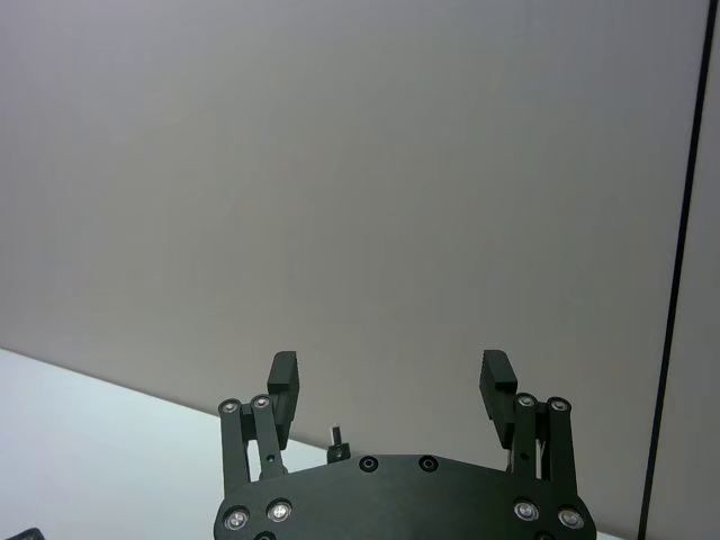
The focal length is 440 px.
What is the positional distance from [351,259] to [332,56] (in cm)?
16.6

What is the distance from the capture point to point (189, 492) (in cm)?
38.6

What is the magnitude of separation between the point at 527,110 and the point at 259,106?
0.748ft

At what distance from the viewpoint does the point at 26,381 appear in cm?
59.0

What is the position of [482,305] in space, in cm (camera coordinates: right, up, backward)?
(9.3, -2.8, -34.6)

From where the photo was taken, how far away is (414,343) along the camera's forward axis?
14.92 inches

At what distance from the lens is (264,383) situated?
466mm

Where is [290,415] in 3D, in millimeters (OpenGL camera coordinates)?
(-25, -50, -152)

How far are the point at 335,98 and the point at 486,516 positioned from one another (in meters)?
0.328

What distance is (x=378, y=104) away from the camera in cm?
34.6

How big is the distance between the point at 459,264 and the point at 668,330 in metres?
0.146

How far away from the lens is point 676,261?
0.283 meters

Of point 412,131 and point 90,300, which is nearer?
point 412,131

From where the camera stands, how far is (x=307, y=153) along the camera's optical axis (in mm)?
383

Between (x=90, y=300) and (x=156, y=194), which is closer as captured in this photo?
(x=156, y=194)

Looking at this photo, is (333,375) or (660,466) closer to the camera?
(660,466)

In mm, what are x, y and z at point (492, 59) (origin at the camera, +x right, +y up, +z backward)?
(90, 146, -304)

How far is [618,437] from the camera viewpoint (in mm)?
322

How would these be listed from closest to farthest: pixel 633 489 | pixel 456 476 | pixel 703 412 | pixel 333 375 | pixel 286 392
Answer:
1. pixel 456 476
2. pixel 286 392
3. pixel 703 412
4. pixel 633 489
5. pixel 333 375

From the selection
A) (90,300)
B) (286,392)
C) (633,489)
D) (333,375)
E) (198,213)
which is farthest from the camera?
(90,300)

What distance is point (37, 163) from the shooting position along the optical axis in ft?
1.814

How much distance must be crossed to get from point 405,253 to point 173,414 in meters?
0.344

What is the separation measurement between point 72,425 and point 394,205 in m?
0.434
